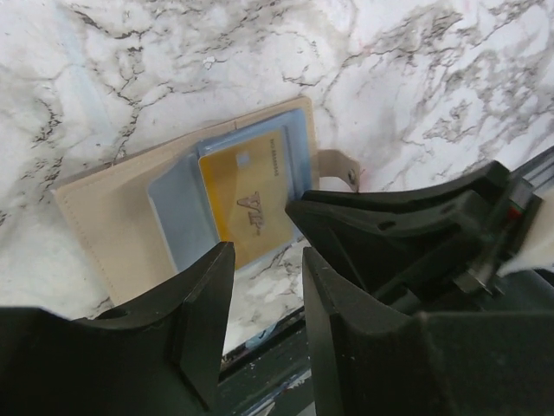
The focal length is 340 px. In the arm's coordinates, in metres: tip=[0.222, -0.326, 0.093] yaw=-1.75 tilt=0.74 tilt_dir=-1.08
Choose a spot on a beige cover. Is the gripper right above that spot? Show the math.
Beige cover: at (105, 205)
Where the gripper would land: (198, 201)
Error right in the image ~ -0.049 m
Error up in the image ~ 0.007 m
Image right, in the arm's axes = (cos(yaw), sin(yaw)) = (cos(-1.75), sin(-1.75)) = (-0.178, -0.984)
Image up, in the arm's axes = (-sin(yaw), cos(yaw)) = (0.984, -0.178)
Move = error right * image right + error up * image up = -0.049 * (-0.178, -0.984) + 0.007 * (0.984, -0.178) = (0.016, 0.047) m
Goal = tip + move = (0.222, -0.326) + (0.016, 0.047) = (0.238, -0.279) m
Distance to move = sqrt(0.016**2 + 0.047**2) = 0.050 m
Lined up (within 0.02 m)? 0.050 >= 0.02, so no
